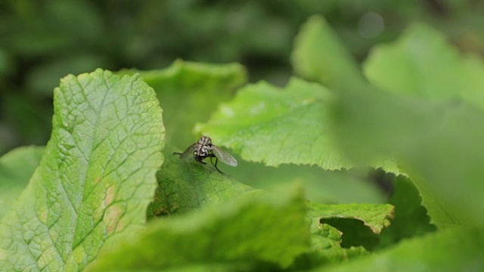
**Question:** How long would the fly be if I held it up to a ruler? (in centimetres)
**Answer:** 1.3 cm

